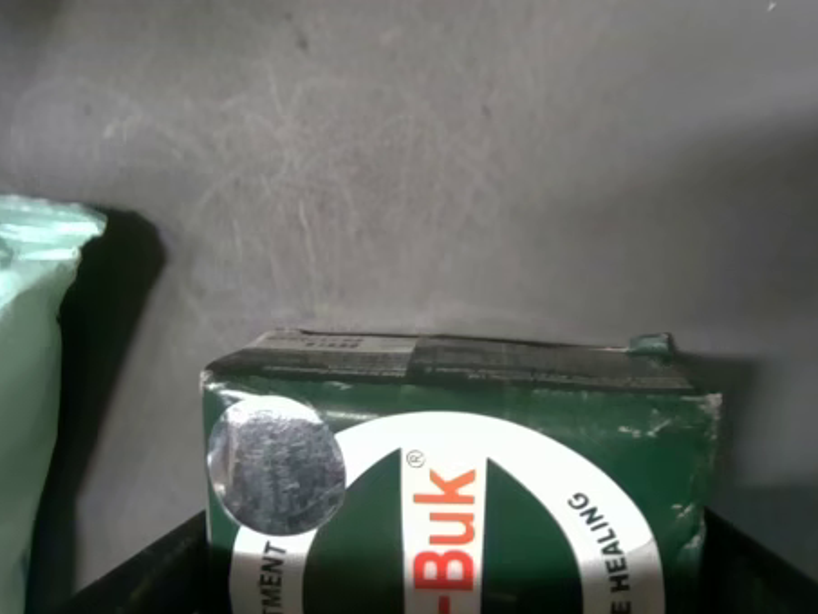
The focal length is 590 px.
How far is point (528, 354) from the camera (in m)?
0.086
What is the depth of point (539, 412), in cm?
7.0
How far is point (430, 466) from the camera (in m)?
0.071
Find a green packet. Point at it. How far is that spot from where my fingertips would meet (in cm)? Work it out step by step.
Where the fingertips would meet: pixel (443, 533), depth: about 9.5 cm
Green packet: pixel (457, 486), depth: about 7.1 cm
Forward = object depth - fingertip depth = 7.1 - 9.5 = -2.4 cm
Right of the fingertips: about 0.2 cm
Down from the fingertips: about -1.4 cm
Total distance = sqrt(forward^2 + right^2 + down^2) = sqrt((-2.4)^2 + 0.2^2 + (-1.4)^2) = 2.8 cm
